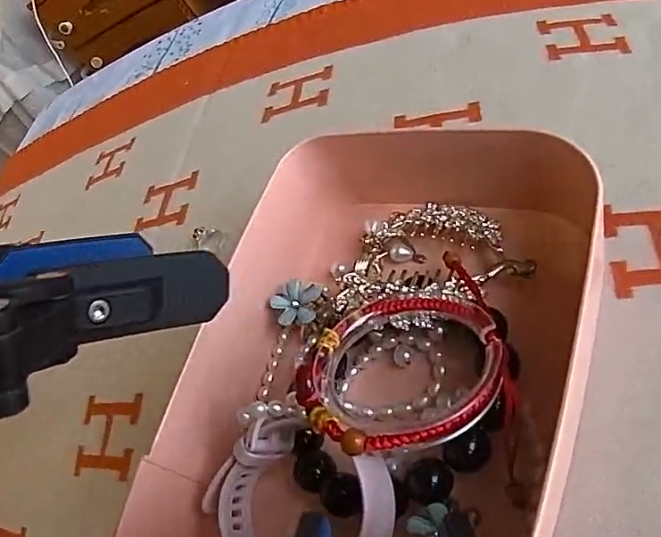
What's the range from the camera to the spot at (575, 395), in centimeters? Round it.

14 cm, roughly.

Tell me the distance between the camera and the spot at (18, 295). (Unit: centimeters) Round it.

About 10 cm from the camera.

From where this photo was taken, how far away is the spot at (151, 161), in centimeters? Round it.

Roughly 38 cm.

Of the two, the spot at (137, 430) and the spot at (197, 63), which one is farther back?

The spot at (197, 63), I'd say.

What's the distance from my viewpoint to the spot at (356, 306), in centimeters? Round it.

It's roughly 20 cm from the lens.

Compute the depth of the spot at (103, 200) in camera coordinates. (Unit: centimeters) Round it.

Around 38 cm.

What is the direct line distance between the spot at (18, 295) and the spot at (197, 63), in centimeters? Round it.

It comes to 39 cm.

